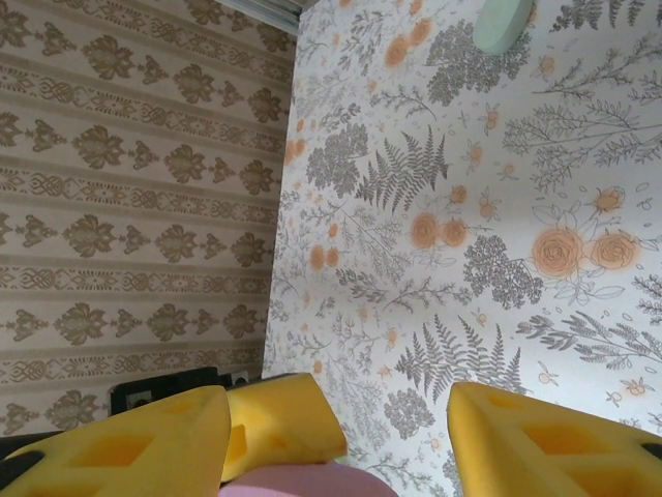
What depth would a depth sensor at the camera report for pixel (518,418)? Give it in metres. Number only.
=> 0.071
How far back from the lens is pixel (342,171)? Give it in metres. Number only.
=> 0.587
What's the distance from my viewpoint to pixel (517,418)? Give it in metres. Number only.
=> 0.071
